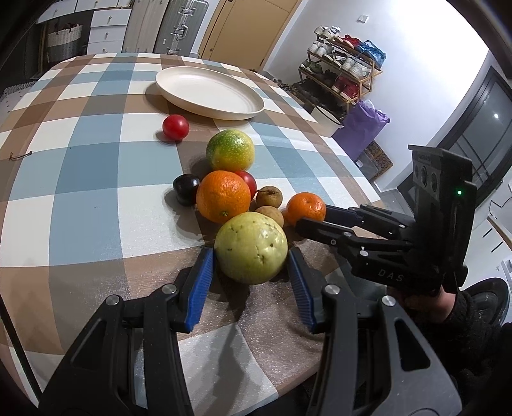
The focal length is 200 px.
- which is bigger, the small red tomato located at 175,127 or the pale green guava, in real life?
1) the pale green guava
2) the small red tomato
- 1
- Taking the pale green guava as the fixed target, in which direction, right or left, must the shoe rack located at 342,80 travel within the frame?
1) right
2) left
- 2
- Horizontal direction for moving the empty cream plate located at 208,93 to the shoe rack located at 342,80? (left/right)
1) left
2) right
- 2
